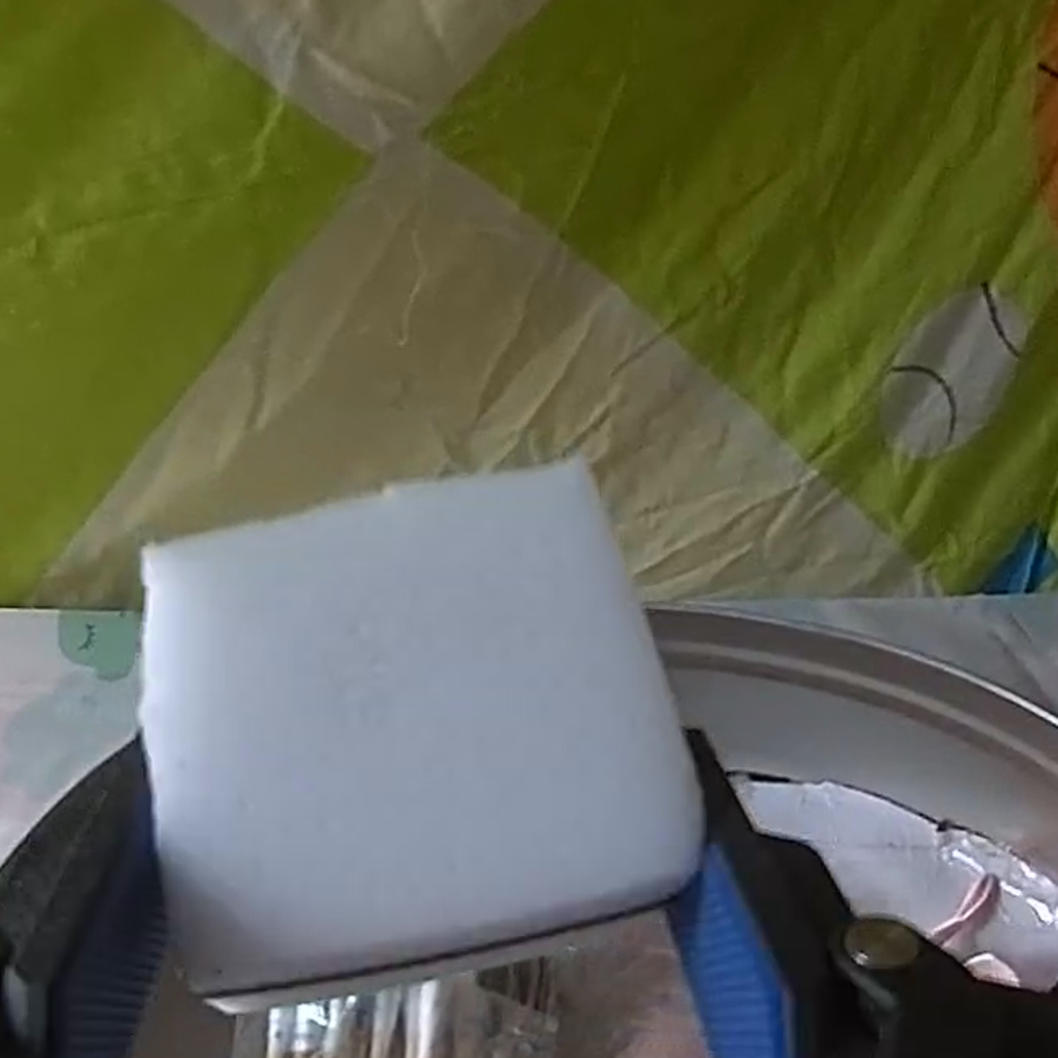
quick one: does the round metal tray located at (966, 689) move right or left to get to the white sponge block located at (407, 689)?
Left
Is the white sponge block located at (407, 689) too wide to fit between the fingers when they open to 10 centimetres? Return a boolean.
False
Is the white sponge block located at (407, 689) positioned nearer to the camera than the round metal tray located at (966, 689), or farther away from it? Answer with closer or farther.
Closer
